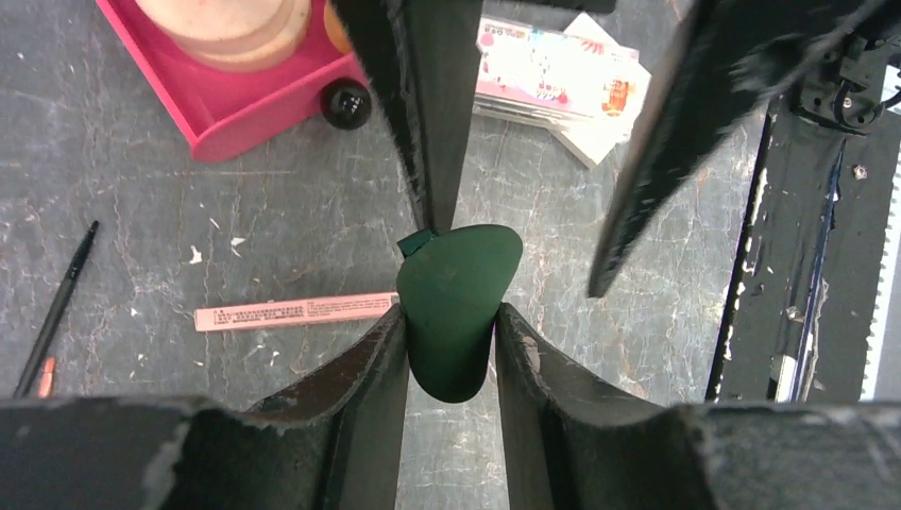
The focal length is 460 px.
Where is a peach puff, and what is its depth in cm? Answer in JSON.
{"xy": [218, 21], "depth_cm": 25.5}
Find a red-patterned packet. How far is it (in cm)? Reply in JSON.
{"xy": [551, 66], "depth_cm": 29.4}
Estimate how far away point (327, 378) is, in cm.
8.6
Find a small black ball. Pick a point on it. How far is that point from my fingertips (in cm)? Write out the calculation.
Where the fingertips would meet: at (451, 314), depth ≈ 14.9 cm
Small black ball: at (346, 104), depth ≈ 26.6 cm
Ahead = object depth - fingertip depth = 26.6 - 14.9 = 11.7 cm
Right of the fingertips ≈ -6.2 cm
Down from the fingertips ≈ -10.7 cm
Distance = sqrt(ahead^2 + right^2 + down^2) = sqrt(11.7^2 + (-6.2)^2 + (-10.7)^2) = 17.0 cm
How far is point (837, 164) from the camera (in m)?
0.36
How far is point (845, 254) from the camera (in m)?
0.35
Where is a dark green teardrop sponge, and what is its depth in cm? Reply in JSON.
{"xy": [458, 298], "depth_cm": 12.0}
